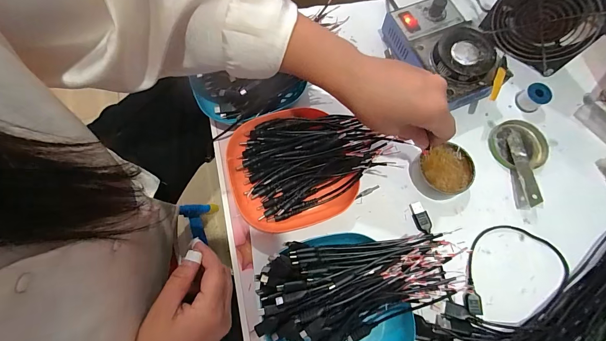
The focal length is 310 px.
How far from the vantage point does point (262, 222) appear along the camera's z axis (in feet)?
1.121

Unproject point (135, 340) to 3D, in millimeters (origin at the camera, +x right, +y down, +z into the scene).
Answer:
(-146, 147, 266)

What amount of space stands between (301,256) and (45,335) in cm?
19.7

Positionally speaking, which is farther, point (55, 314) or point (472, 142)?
point (472, 142)

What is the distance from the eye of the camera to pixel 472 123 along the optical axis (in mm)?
400

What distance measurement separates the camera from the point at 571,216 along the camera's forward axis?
0.356 m

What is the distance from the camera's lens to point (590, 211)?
0.357 metres

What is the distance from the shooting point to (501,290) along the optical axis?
33.3 centimetres

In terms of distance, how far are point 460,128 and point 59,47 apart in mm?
436

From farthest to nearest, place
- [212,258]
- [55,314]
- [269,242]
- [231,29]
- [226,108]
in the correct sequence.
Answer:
1. [226,108]
2. [269,242]
3. [212,258]
4. [231,29]
5. [55,314]

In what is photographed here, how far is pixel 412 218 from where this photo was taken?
35.7 cm

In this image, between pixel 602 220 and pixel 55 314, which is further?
pixel 602 220

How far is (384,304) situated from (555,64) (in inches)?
15.31

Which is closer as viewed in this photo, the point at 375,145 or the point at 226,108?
the point at 375,145

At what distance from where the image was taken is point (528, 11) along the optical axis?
1.253ft

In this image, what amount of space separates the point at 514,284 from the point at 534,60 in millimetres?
297

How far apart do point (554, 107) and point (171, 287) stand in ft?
1.681

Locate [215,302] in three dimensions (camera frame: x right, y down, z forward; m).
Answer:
(-0.080, 0.121, 0.279)

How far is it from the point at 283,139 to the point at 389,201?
0.146 m

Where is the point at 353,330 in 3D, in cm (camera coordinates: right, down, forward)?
(5.0, 16.0, 30.5)

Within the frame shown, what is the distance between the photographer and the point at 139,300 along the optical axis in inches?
10.99

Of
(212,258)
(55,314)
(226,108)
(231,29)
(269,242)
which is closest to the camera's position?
(55,314)

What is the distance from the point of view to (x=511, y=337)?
30.2 centimetres
